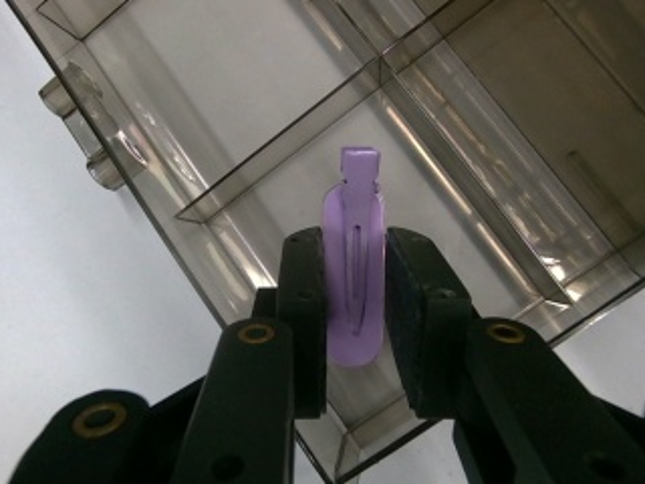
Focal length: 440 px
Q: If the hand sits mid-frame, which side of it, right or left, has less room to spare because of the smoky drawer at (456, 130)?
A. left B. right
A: B
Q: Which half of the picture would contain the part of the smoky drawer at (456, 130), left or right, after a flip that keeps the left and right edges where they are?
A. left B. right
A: B
